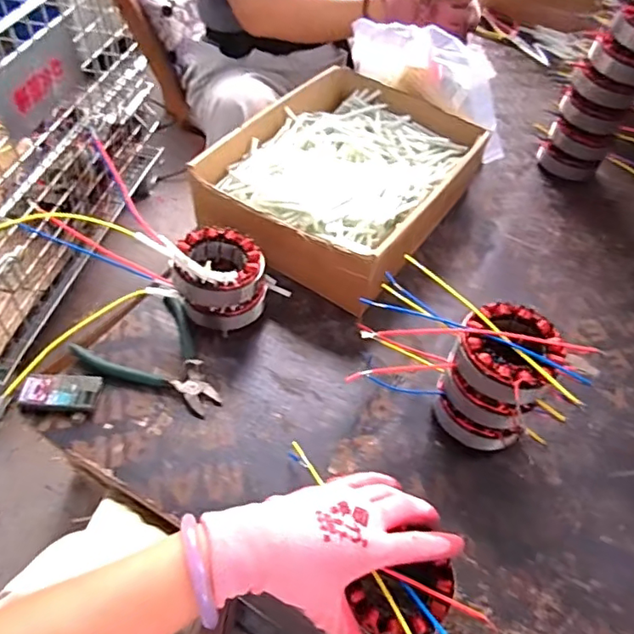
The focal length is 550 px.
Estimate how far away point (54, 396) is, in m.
0.498
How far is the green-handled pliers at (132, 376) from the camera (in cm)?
54.0
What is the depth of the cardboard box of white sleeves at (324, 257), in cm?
68.3
